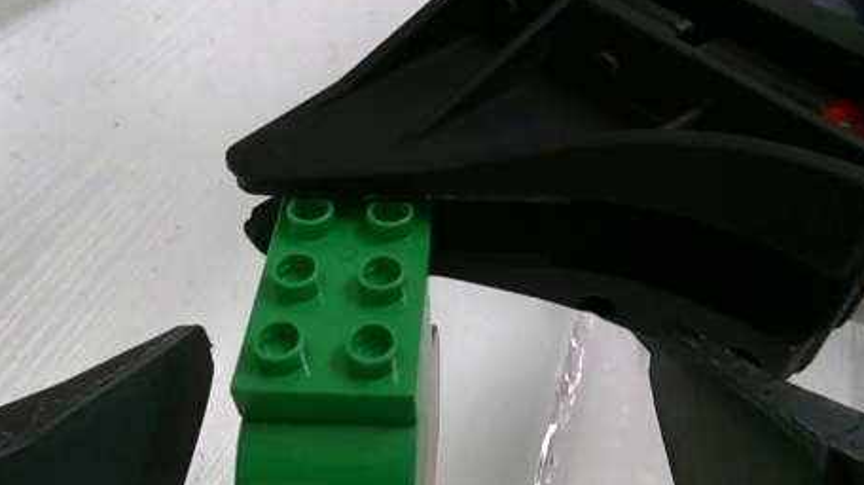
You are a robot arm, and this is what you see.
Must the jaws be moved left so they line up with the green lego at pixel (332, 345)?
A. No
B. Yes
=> B
